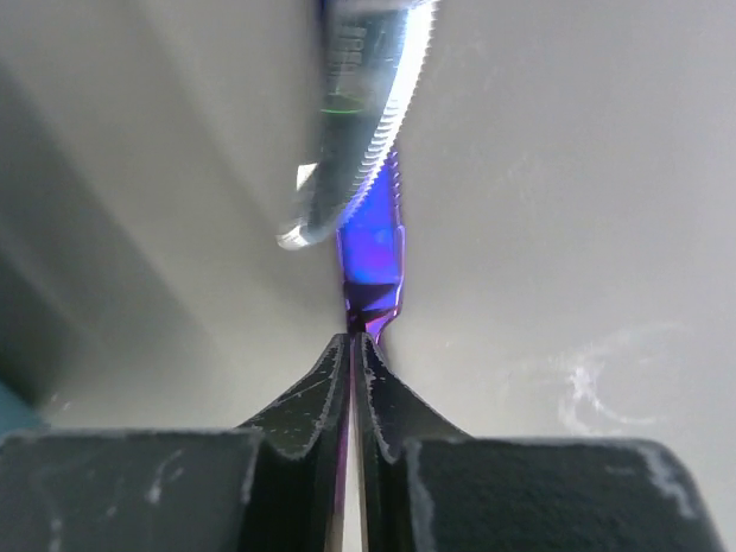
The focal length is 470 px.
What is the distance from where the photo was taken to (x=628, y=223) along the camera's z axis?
14.3 centimetres

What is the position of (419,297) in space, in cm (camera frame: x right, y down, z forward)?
(1.7, 0.7, 15.5)

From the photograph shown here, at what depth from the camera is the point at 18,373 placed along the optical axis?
0.169m

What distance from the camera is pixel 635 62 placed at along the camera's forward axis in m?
0.121

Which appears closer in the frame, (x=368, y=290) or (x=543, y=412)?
(x=368, y=290)

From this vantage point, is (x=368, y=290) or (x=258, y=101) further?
(x=368, y=290)

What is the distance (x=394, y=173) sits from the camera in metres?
0.133

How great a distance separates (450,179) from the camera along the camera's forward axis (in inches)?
5.34

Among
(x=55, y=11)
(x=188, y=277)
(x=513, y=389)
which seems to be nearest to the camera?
(x=55, y=11)

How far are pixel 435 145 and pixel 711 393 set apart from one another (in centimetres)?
14.6

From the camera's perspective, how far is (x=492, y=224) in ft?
0.468

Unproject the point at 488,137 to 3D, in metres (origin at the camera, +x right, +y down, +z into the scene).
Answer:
(0.034, -0.039, 0.130)

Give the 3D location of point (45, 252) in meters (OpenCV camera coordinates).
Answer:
(-0.102, -0.008, 0.145)

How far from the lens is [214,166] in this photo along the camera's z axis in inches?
5.24

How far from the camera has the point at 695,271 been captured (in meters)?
0.151

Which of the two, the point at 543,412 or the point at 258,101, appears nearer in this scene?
the point at 258,101

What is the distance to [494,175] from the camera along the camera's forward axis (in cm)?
13.5

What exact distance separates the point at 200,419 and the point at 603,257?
0.157 metres

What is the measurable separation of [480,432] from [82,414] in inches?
6.17

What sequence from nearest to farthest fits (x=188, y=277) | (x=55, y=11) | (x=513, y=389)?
(x=55, y=11) → (x=188, y=277) → (x=513, y=389)

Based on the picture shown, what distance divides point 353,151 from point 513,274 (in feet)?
0.217

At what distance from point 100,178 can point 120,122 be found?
0.061 ft

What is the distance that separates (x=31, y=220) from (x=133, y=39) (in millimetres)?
65
